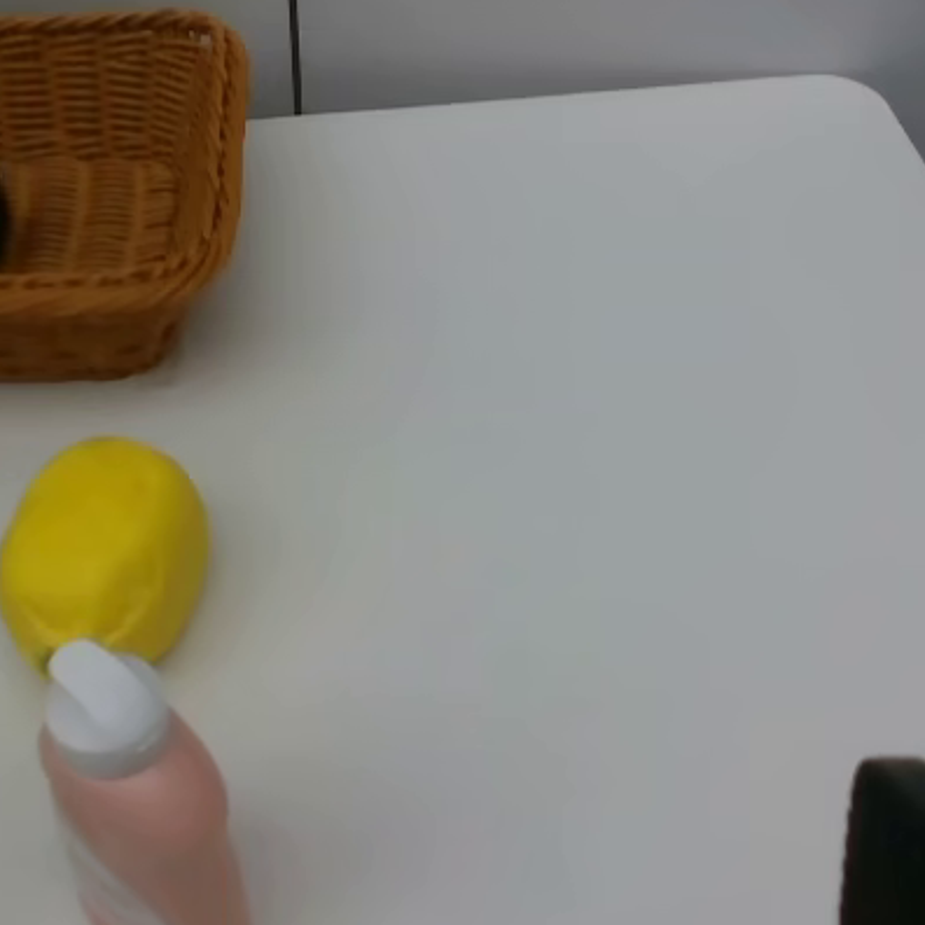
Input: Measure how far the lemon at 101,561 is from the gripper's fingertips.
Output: Approximately 32.1 cm.
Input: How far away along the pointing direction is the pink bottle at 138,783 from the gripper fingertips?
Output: Approximately 17.9 cm.
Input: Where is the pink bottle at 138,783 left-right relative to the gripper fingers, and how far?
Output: Left: 3.6 cm.
